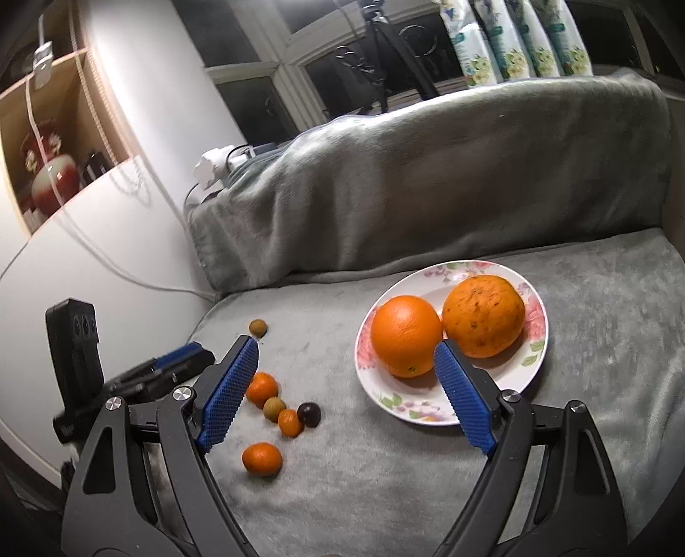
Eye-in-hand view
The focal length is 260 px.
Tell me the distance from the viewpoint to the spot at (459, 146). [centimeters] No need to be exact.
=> About 23 cm from the camera.
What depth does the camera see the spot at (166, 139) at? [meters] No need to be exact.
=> Close to 0.45 m.
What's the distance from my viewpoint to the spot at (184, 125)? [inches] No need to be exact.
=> The depth is 19 in.
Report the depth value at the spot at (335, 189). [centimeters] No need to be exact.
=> The depth is 33 cm.
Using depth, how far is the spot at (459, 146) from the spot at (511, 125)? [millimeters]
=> It comes to 64 mm.
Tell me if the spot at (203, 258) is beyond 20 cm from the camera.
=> yep
